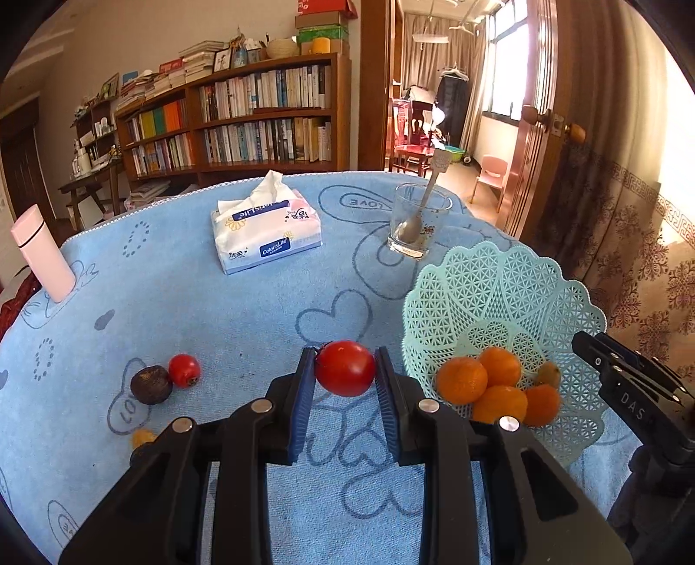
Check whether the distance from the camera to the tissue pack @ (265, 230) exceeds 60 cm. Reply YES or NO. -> NO
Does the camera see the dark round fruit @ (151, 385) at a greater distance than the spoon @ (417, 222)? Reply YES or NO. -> NO
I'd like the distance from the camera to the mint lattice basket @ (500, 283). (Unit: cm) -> It's roughly 24.5 cm from the lens.
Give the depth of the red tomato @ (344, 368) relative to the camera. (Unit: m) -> About 0.108 m from the camera.
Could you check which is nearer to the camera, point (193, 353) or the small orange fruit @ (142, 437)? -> Looks like the small orange fruit @ (142, 437).
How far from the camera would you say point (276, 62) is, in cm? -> It's roughly 81.4 cm from the lens.
